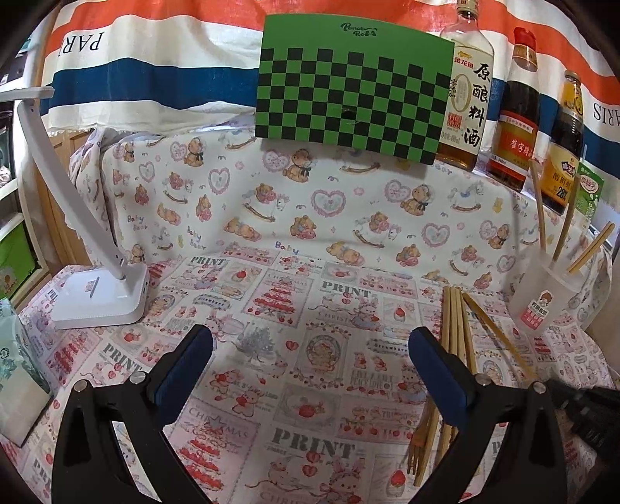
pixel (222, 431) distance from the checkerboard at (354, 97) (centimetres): 27.4
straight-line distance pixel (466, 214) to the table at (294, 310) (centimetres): 22.1
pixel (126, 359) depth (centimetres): 14.9
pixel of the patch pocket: Not in the image
